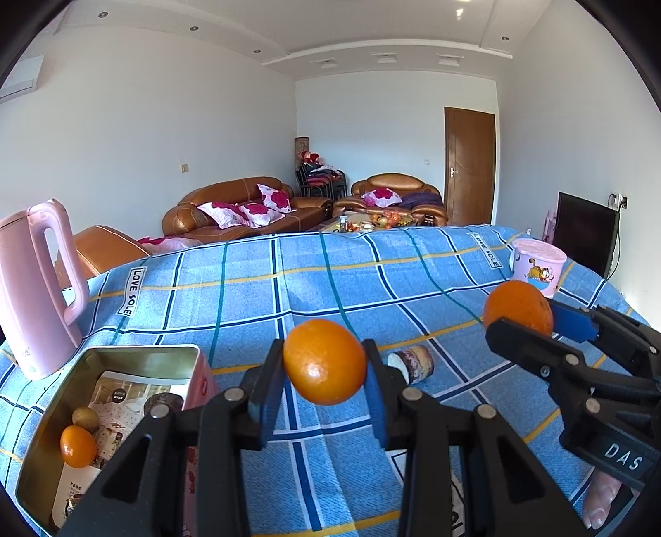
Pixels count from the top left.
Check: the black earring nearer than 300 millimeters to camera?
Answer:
I can't find the black earring in this picture.
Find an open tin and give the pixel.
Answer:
column 136, row 351
